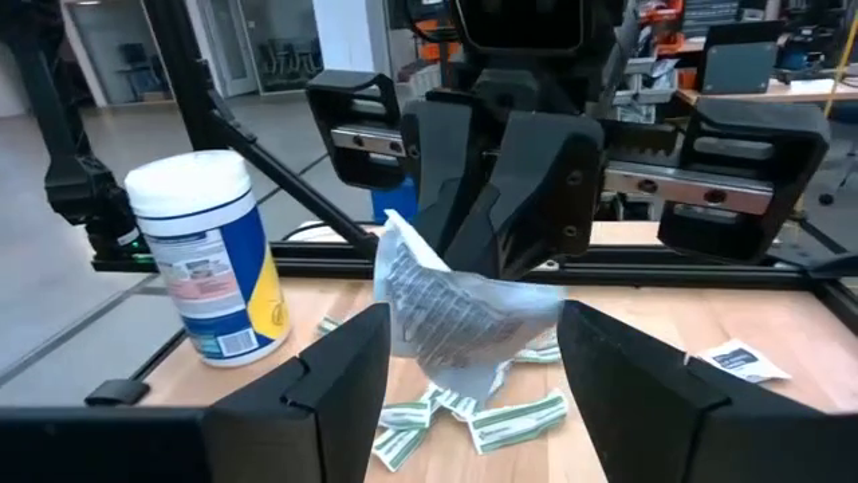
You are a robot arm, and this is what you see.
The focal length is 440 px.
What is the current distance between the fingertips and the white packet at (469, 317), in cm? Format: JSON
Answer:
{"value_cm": 0.4}
